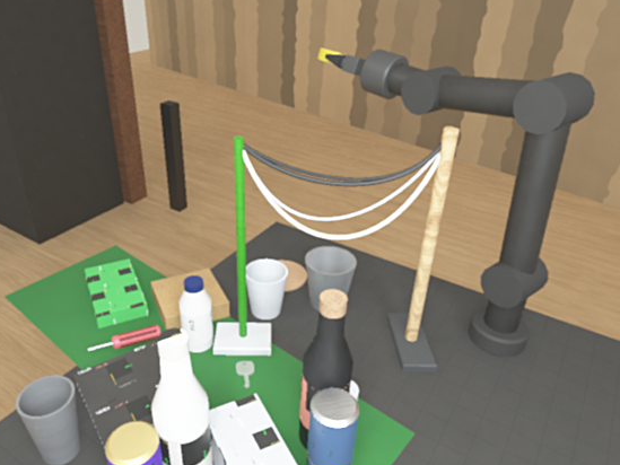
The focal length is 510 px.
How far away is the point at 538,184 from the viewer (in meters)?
0.710

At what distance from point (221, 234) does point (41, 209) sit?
32.60 inches

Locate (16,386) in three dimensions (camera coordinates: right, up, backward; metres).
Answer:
(-0.939, -0.495, -1.567)

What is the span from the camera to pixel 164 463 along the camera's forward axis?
1.837ft

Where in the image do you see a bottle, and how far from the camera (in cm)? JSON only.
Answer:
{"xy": [325, 357], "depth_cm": 58.6}

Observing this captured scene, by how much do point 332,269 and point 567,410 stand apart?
0.410m

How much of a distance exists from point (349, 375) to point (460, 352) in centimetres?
30.4

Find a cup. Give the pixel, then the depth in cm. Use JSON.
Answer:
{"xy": [265, 294], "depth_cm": 84.1}

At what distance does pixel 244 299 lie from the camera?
2.548ft

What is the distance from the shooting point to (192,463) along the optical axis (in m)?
0.556

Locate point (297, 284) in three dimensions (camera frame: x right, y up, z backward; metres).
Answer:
(-0.025, -0.099, -0.962)

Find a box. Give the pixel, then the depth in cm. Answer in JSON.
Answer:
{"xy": [115, 294], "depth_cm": 86.8}

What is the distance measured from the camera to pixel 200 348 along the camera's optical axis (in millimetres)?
798

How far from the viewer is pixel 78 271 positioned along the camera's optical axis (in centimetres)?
96.5

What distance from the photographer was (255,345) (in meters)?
0.801

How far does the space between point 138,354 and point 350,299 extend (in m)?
0.385

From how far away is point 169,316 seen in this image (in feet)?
2.692
